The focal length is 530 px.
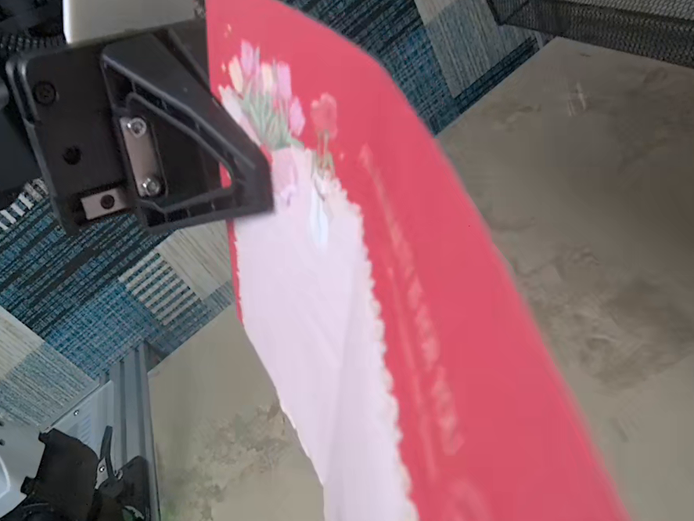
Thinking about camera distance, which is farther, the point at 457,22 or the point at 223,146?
the point at 457,22

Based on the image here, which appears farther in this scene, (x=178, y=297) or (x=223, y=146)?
(x=178, y=297)

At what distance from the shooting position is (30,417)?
75.8 cm

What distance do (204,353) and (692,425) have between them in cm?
52.0

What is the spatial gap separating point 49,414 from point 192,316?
0.27 m

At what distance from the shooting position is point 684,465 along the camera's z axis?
346 millimetres

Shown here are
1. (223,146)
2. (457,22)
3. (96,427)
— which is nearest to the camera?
(223,146)

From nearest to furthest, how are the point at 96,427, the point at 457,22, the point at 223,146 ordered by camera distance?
the point at 223,146 → the point at 96,427 → the point at 457,22

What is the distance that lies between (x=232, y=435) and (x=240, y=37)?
48.0 centimetres

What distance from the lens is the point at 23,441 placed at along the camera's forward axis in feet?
1.40

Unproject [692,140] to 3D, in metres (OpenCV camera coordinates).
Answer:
(0.302, -0.096, 0.522)

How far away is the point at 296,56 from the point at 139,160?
0.300ft

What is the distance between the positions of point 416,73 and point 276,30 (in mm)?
676

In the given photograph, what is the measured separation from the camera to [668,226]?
18.53 inches

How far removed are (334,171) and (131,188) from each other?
0.11 meters

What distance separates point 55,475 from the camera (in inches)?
17.10

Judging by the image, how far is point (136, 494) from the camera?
0.55 metres

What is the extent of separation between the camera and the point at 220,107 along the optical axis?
0.16 metres

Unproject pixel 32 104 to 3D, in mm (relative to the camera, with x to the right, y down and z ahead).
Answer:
(-109, -50, 174)

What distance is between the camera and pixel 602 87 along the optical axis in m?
0.64

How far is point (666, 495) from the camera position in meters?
0.34

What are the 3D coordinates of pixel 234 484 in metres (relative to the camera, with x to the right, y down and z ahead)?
(-0.115, 0.211, 0.506)
